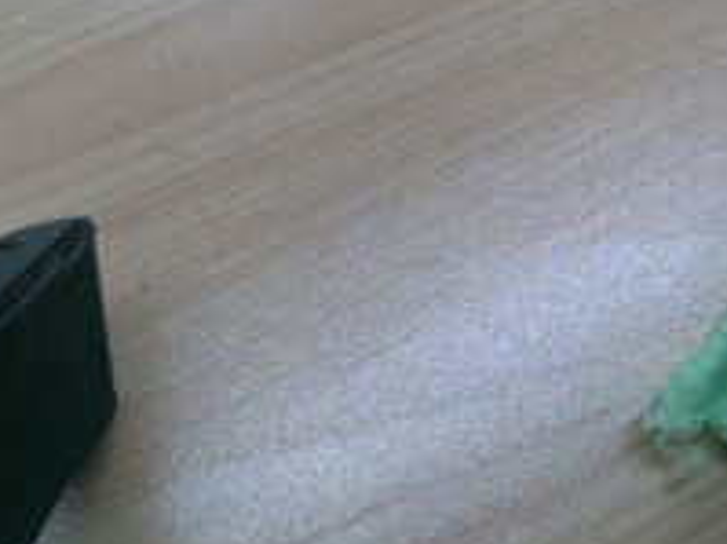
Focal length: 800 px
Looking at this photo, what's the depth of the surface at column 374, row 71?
12.1 cm
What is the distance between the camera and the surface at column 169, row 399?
10.0 cm
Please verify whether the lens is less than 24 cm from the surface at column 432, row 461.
yes
